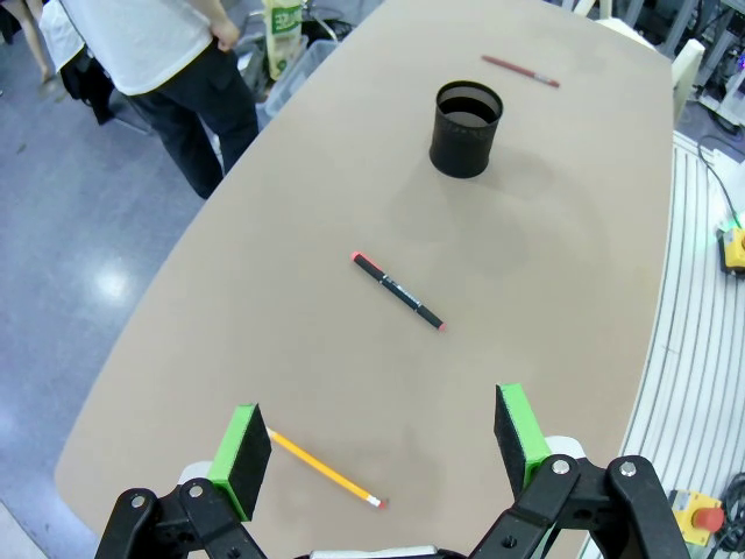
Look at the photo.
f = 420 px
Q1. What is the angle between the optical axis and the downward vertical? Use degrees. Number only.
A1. 23

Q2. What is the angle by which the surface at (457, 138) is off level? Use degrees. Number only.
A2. 89

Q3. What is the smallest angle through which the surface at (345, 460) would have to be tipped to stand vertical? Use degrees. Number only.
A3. 90

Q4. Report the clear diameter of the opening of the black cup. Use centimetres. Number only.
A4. 7.6

